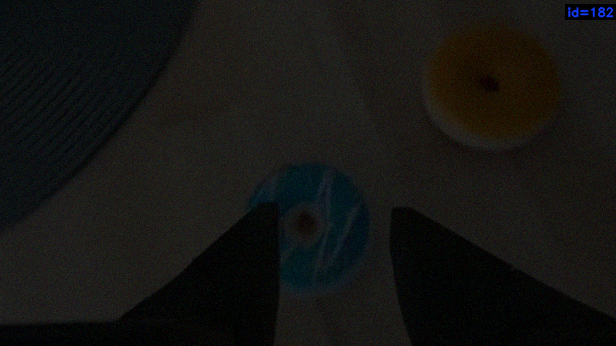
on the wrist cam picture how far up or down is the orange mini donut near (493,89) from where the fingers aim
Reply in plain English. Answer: Offset is 0.6 centimetres up.
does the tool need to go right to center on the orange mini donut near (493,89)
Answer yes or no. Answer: yes
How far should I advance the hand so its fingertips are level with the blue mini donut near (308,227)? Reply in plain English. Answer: Something like 7.7 centimetres.
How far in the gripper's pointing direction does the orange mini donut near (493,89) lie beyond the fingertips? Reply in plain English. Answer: It's 10.7 centimetres.
